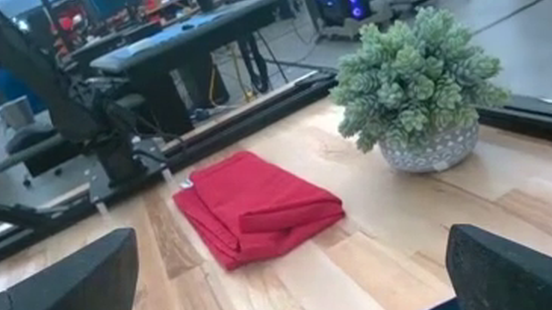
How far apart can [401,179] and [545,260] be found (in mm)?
413

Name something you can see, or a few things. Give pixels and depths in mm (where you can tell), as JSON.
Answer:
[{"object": "red folded cloth", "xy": [257, 206]}, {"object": "bushy green plant", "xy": [413, 85], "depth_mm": 409}]

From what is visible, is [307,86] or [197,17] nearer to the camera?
[307,86]

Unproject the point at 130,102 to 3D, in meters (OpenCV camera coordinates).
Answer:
(-0.330, -0.120, 1.094)

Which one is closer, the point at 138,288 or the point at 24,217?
the point at 138,288

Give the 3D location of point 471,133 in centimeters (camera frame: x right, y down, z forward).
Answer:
(17.6, -1.9, 45.5)

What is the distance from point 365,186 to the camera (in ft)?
1.66

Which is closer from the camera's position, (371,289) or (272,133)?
(371,289)

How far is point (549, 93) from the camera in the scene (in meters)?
2.36

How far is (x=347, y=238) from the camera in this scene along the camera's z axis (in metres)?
0.44

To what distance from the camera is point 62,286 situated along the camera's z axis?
0.07 meters

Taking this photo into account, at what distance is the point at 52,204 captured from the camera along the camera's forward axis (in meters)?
0.79

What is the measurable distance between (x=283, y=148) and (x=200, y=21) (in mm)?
675

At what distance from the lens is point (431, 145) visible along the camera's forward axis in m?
0.45

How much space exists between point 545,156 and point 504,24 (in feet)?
11.22

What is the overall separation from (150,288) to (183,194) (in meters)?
0.18

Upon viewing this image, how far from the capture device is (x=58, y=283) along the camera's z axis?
0.07 metres

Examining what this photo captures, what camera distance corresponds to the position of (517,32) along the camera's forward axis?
3242 mm
